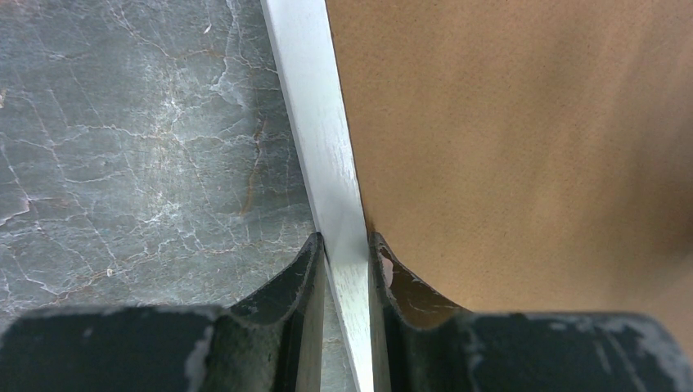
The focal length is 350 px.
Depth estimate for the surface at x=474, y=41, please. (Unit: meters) about 0.137 meters
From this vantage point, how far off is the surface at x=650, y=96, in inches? about 6.3 inches
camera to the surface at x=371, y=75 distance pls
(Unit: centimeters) about 13.4 centimeters
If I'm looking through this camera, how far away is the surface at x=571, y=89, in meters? about 0.151 meters
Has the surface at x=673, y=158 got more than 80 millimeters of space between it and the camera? yep
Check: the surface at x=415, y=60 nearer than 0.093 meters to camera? nope
